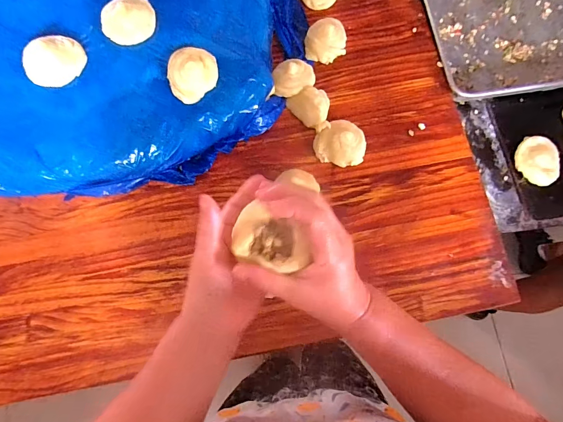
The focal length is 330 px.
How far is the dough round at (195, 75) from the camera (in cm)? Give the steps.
Edges: (192, 46), (192, 104)
Real span ≈ 9.0 cm
Span in pixels = 104 − 46 = 58 px
Depth = focal length × real span ÷ span in pixels = 330 × 9.0 ÷ 58 = 51.2 cm
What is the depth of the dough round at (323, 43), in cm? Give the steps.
Edges: (326, 17), (326, 64)
Real span ≈ 9.0 cm
Span in pixels = 64 − 17 = 47 px
Depth = focal length × real span ÷ span in pixels = 330 × 9.0 ÷ 47 = 63.2 cm
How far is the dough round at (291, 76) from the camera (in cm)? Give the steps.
Edges: (272, 78), (315, 78)
Real span ≈ 7.8 cm
Span in pixels = 315 − 272 = 43 px
Depth = focal length × real span ÷ span in pixels = 330 × 7.8 ÷ 43 = 59.9 cm
